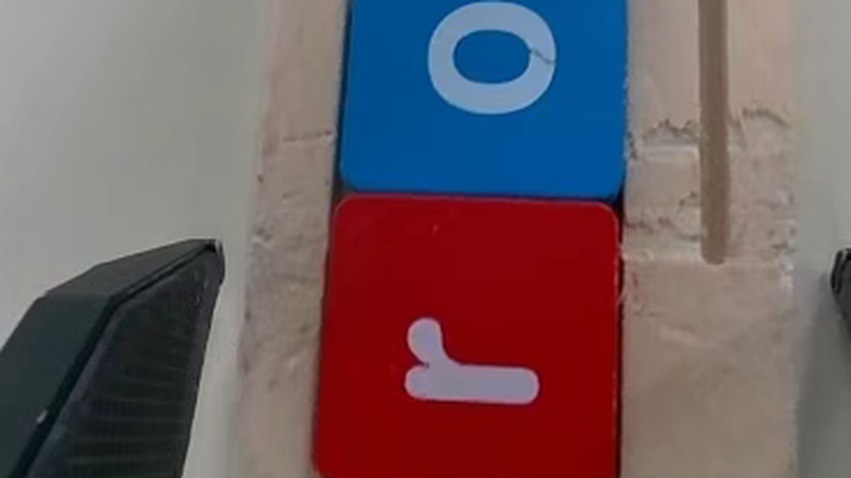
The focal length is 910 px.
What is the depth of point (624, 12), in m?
0.10
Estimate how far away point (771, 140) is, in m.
0.10
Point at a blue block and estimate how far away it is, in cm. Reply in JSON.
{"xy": [488, 66], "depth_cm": 10.2}
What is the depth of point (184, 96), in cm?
11.8
